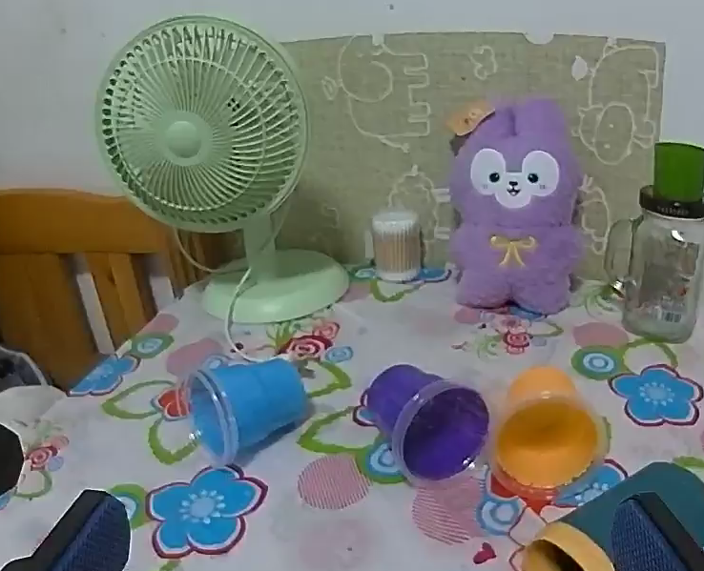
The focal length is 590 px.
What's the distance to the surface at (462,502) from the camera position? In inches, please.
Looks like 14.3 inches.

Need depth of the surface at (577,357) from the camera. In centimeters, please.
The camera is 50.8 centimeters from the surface at (577,357).

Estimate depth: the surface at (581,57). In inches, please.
Approximately 22.5 inches.

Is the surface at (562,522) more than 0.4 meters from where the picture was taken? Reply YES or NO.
NO.

